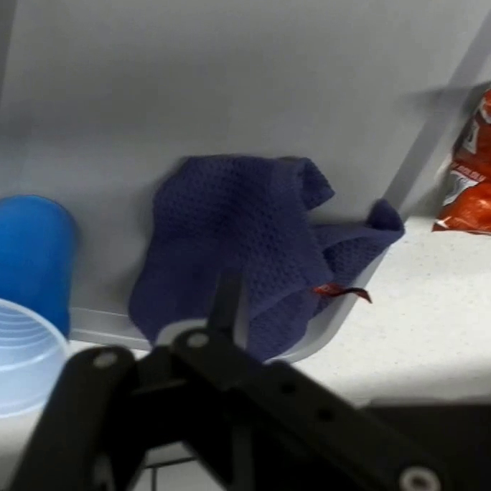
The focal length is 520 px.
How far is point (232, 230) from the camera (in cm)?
33.4
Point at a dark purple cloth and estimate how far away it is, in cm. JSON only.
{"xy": [235, 201], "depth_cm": 33.7}
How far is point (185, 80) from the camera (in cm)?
32.5
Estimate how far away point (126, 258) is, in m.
0.390
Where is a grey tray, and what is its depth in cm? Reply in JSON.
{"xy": [142, 69], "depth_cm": 31.7}
